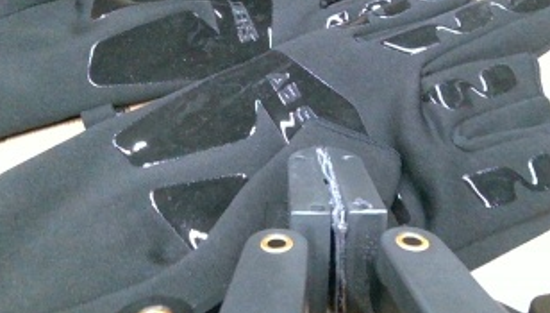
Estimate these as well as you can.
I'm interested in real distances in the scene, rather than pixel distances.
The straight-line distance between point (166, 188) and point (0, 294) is 49 mm.
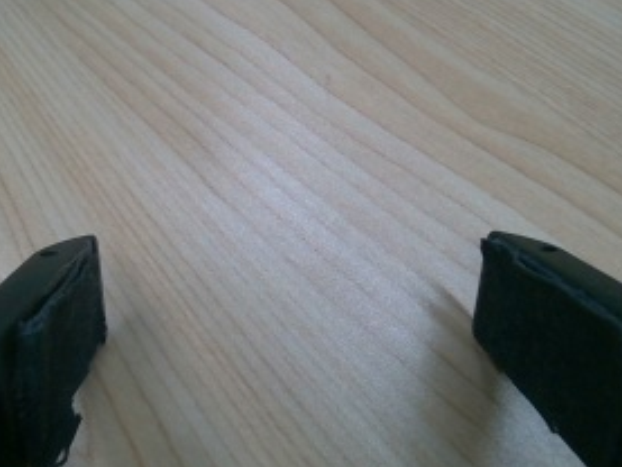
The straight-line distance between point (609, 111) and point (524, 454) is 98 mm.
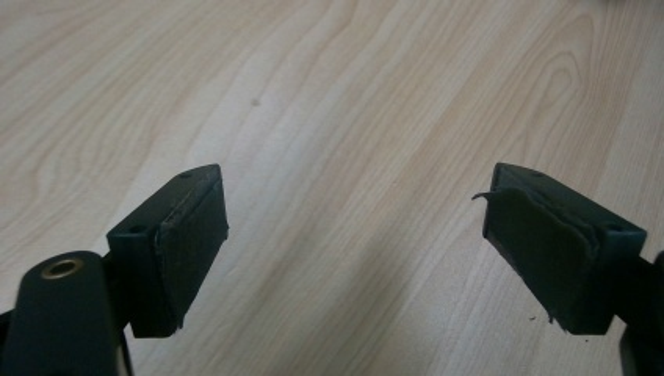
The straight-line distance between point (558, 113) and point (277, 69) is 145 mm.
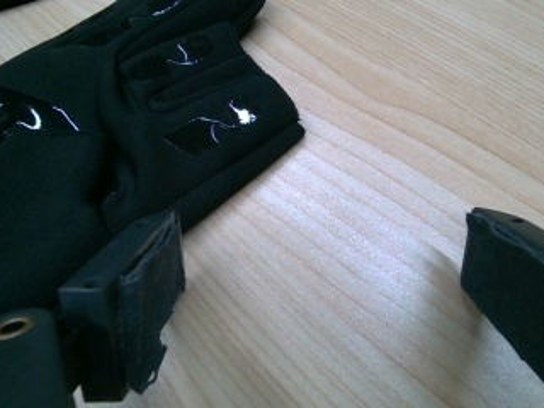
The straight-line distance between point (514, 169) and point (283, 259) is 84 mm.
